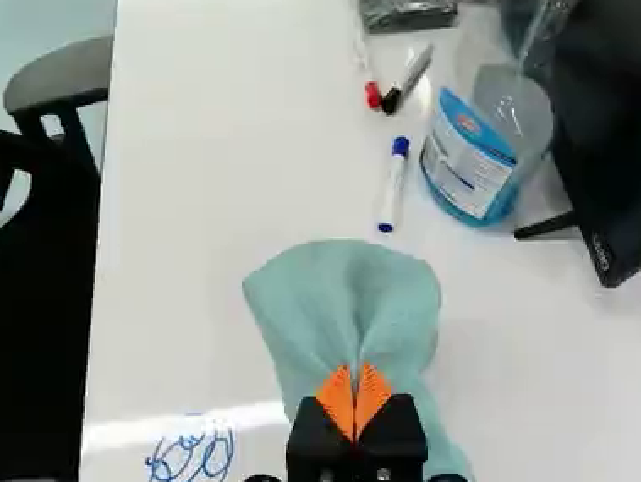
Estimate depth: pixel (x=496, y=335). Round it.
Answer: 36 centimeters
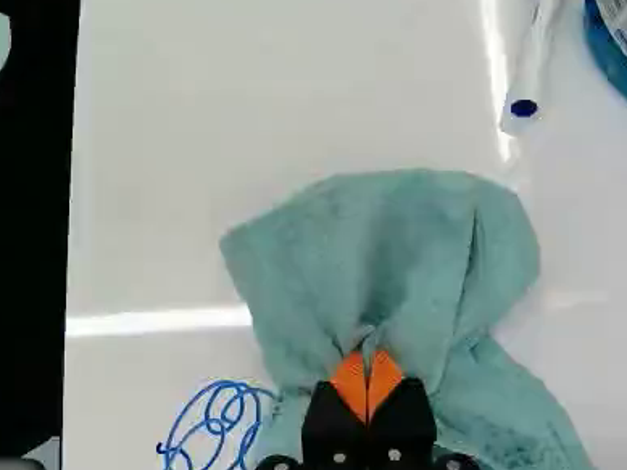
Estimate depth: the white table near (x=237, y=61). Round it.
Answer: 29 centimeters
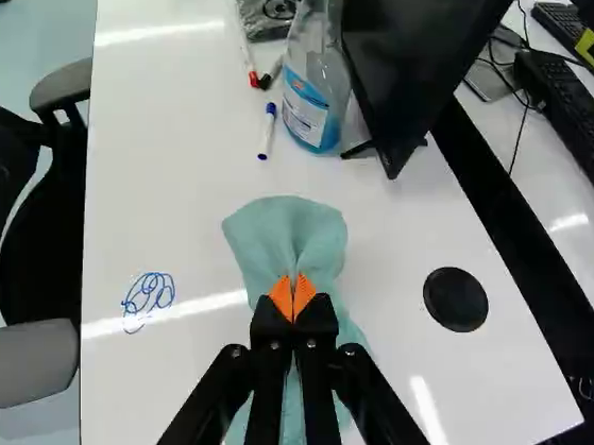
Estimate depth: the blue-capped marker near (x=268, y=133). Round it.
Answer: 45 centimeters
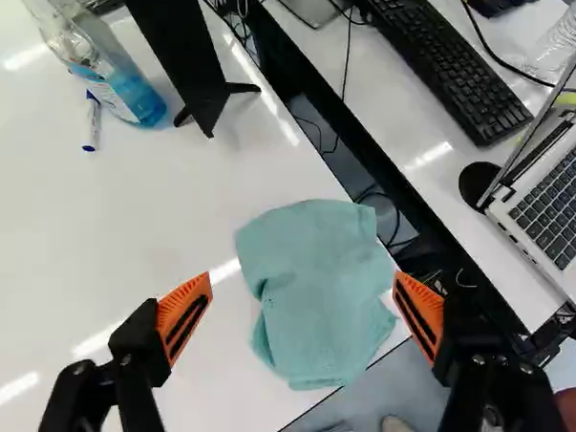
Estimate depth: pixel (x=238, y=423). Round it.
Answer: 26 centimeters
